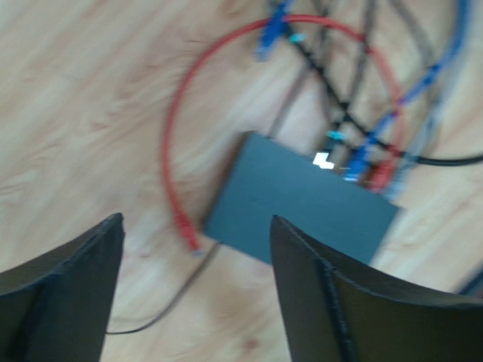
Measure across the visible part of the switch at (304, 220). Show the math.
True span ≈ 15.4 cm
Edge pixels: (226, 181), (373, 256)
Apparent span = √((373 - 226)² + (256 - 181)²) = 165 px
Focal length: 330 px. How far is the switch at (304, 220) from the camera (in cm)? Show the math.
Distance from the camera = focal length × true span / apparent span = 330 × 15.4 / 165 = 30.8 cm
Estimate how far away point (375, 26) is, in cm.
30.1
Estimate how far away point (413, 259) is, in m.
0.329
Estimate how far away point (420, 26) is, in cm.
30.4
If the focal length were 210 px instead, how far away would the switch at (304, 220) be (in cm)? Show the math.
Distance from the camera = focal length × true span / apparent span = 210 × 15.4 / 165 = 19.6 cm
